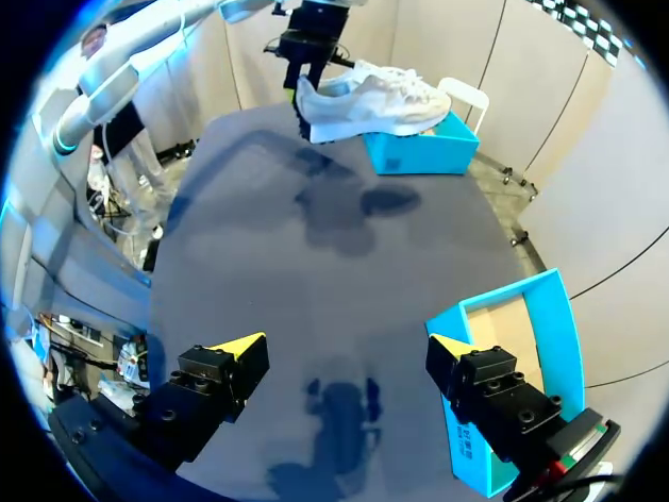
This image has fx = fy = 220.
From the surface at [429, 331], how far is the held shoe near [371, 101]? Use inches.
Approximately 16.6 inches.
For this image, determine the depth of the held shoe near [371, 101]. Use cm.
Approximately 29.3 centimeters.
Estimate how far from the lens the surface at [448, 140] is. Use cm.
Approximately 49.1 centimeters.
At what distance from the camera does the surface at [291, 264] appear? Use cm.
Approximately 46.7 centimeters.
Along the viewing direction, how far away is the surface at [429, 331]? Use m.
Approximately 0.384 meters.
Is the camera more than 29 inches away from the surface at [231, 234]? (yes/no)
No.
